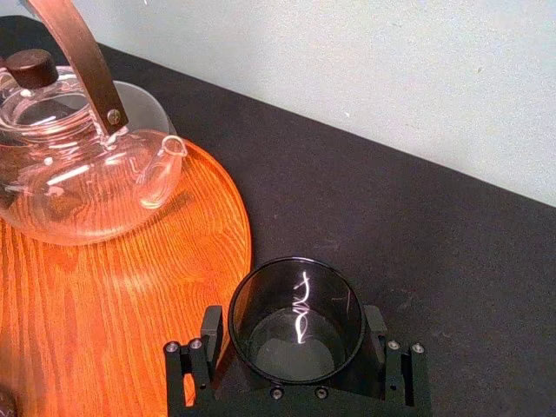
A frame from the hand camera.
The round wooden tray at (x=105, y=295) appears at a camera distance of 9.4 in.
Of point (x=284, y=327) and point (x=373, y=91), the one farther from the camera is point (x=373, y=91).
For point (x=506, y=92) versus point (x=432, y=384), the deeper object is point (x=506, y=92).
